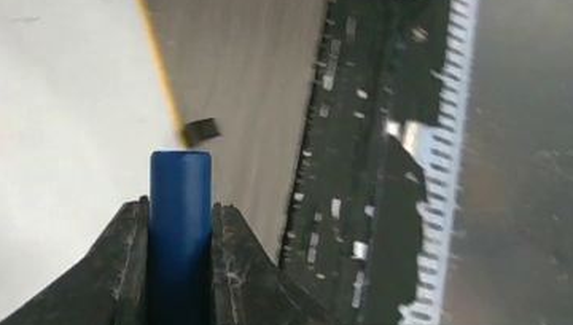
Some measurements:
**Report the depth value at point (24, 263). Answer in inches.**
The depth is 9.6 inches.

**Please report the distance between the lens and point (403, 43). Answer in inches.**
Point (403, 43) sits about 21.4 inches away.

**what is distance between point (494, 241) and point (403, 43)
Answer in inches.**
Around 6.5 inches.

